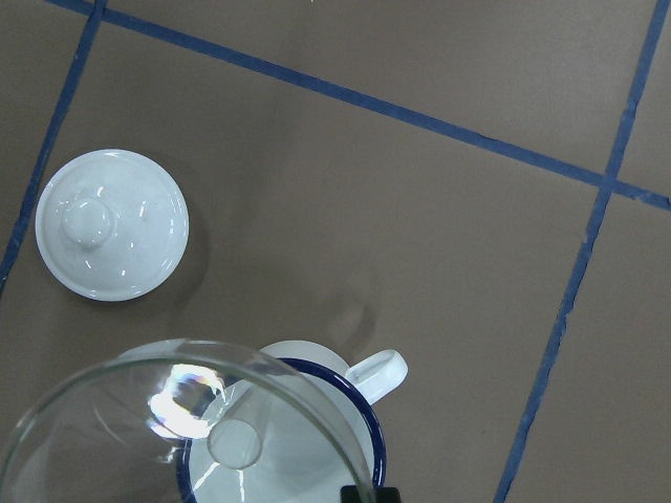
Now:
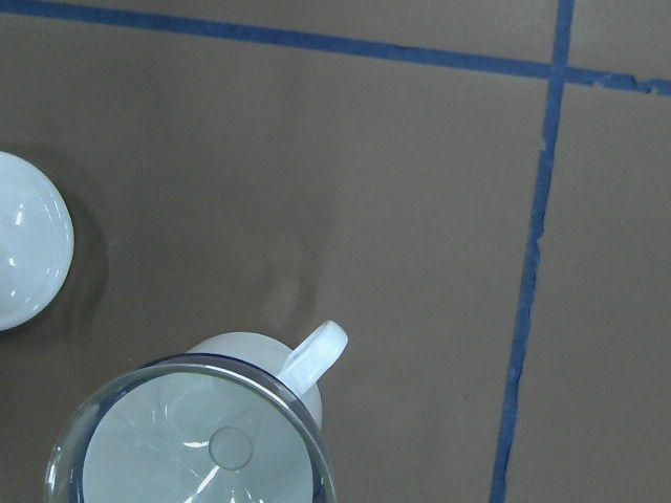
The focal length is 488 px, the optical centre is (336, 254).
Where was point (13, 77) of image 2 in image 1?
[164, 95]
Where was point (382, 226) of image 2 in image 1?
[440, 278]
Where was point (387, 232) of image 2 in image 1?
[444, 284]
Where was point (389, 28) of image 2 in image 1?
[478, 119]
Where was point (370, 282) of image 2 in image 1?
[422, 322]
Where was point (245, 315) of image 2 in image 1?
[314, 329]
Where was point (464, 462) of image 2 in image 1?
[471, 489]
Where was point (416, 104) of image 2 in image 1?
[488, 184]
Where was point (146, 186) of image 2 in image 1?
[255, 206]
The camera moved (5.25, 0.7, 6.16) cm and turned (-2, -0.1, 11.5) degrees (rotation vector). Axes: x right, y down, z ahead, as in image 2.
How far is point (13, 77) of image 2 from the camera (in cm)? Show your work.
Same point in image 1: (164, 95)
Lens distortion: small
With the camera's turn undone = (164, 95) rotated by (2, 0.1, -11.5) degrees = (133, 114)
Parallax in x = 133 − 13 = 120 px
Pixels from centre = 133 − 336 = -203 px
Depth = (focal length × move right − pixels from centre × move ahead) / parallax = (488 × 5.25 − (-203) × 6.16) / 120 = (2562 − (-1250.48)) / 120 = 3812.48 / 120 = 31.8 cm
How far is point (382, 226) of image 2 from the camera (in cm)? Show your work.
Same point in image 1: (440, 278)
Lens distortion: small
With the camera's turn undone = (440, 278) rotated by (2, 0.1, -11.5) degrees = (442, 240)
Parallax in x = 442 − 382 = 60 px
Pixels from centre = 442 − 336 = 106 px
Depth = (focal length × move right − pixels from centre × move ahead) / parallax = (488 × 5.25 − 106 × 6.16) / 60 = (2562 − 652.96) / 60 = 1909.04 / 60 = 31.8 cm
